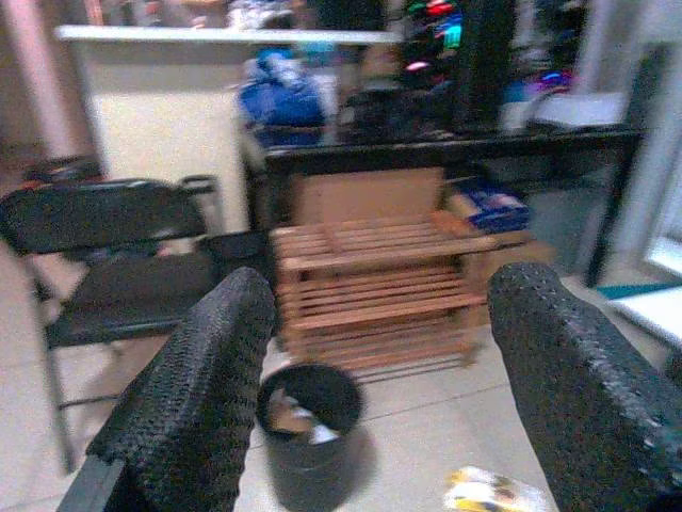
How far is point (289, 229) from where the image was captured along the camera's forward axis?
114.7cm

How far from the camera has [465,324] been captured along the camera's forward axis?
1310 mm

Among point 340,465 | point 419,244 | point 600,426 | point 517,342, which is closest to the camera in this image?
point 600,426

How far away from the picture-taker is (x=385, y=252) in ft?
3.426

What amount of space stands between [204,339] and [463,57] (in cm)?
124.7

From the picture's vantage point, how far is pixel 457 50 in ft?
3.747

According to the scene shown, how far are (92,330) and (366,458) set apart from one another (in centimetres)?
65.7

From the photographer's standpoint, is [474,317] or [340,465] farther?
[474,317]

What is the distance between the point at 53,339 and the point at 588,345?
1.049 meters

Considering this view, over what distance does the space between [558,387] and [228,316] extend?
0.189 ft

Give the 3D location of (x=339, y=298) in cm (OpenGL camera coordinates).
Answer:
(-1.5, -11.5, -117.7)

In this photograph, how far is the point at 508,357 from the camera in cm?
9.5

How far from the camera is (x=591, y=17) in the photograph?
48.20 inches

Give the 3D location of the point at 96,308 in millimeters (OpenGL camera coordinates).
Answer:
(-541, -116, -946)

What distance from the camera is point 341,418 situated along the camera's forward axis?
95.8cm

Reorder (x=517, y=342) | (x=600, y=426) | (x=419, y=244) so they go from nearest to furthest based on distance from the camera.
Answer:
(x=600, y=426), (x=517, y=342), (x=419, y=244)

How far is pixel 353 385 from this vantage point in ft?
3.016

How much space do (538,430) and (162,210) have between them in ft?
2.904

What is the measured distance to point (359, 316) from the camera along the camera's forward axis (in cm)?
108.7

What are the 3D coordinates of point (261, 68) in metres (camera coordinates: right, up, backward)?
(-0.266, 0.597, -1.391)

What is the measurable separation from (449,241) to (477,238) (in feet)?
0.241

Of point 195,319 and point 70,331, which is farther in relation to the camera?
point 70,331

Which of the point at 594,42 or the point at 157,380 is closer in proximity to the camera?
the point at 157,380
